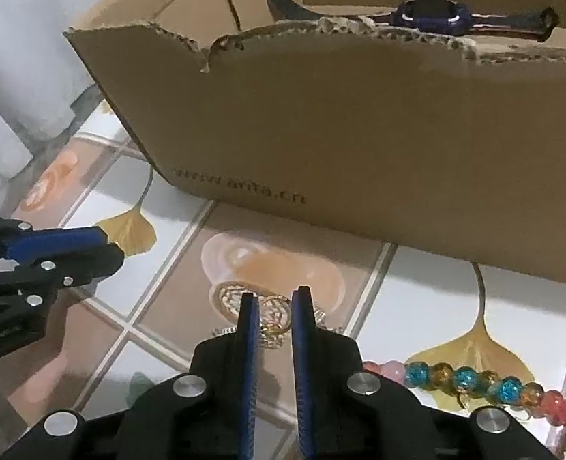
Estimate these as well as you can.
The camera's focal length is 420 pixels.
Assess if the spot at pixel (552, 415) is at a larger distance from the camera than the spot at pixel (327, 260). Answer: no
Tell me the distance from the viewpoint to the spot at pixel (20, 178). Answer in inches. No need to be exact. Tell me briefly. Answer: About 45in from the camera.
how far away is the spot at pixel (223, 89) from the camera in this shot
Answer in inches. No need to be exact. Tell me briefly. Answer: 5in.
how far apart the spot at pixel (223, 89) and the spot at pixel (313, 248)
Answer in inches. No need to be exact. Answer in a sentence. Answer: It's about 3in.
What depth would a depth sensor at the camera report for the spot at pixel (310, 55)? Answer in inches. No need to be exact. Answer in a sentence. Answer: That's 4in.
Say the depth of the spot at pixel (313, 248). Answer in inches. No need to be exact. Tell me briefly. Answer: Looks like 8in.
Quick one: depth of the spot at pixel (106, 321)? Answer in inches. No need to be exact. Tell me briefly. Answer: Close to 8in.
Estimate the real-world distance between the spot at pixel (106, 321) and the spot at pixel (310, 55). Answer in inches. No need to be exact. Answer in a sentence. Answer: They're about 6in apart.
